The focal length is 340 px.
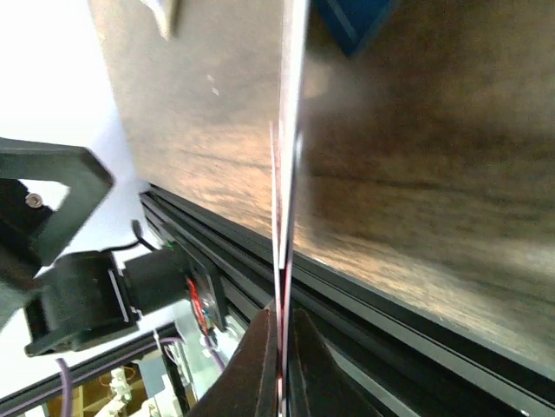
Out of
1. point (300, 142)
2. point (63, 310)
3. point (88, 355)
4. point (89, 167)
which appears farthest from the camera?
point (88, 355)

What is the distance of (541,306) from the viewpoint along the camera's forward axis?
0.248 ft

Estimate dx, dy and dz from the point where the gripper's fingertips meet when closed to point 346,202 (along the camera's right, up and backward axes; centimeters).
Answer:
(2.4, 3.6, -2.8)

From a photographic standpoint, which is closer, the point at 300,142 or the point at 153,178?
the point at 300,142

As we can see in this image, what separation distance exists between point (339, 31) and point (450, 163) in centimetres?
5.2

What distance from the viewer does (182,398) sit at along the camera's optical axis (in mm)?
1172

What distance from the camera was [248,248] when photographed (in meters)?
0.24

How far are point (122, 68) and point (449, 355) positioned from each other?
1.452ft

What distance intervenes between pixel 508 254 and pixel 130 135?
52.7 cm

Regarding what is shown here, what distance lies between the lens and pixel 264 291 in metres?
0.22

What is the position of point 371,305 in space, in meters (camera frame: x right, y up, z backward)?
(0.041, -0.042, -0.146)

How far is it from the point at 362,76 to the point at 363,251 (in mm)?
60

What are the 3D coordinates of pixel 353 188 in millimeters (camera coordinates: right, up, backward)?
(27, 7, -118)

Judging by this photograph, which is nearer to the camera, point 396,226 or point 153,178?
point 396,226

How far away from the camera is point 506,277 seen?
3.16 inches

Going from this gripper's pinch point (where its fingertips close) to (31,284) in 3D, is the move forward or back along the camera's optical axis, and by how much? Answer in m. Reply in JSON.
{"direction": "back", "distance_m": 0.018}

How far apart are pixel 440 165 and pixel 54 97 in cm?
64.0

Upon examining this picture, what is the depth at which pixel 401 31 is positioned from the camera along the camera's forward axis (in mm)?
85

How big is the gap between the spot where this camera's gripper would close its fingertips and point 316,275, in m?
0.09

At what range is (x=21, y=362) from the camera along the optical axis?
0.55 metres

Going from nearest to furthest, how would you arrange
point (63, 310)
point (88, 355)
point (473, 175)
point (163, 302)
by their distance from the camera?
point (473, 175)
point (63, 310)
point (163, 302)
point (88, 355)

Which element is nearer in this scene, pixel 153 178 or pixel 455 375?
pixel 455 375

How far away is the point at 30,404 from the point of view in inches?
21.69

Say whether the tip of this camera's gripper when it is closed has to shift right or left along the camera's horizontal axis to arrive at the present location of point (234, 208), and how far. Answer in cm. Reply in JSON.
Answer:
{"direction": "left", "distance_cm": 2.9}

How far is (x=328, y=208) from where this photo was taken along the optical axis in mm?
134

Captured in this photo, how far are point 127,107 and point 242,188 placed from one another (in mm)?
342

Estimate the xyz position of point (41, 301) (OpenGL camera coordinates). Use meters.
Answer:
(-0.210, -0.083, -0.300)
